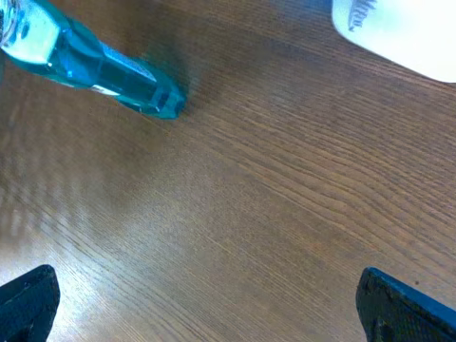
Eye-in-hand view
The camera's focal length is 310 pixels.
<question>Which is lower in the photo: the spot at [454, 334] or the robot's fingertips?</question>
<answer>In the photo, the spot at [454, 334] appears lower than the robot's fingertips.</answer>
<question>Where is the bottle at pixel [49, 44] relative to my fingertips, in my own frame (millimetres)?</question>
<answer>The displacement from the fingertips to the bottle at pixel [49, 44] in the end-effector frame is 82 millimeters left, 65 millimeters up and 99 millimeters forward.</answer>
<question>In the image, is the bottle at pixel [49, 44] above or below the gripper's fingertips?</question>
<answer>In the image, the bottle at pixel [49, 44] is above the gripper's fingertips.</answer>
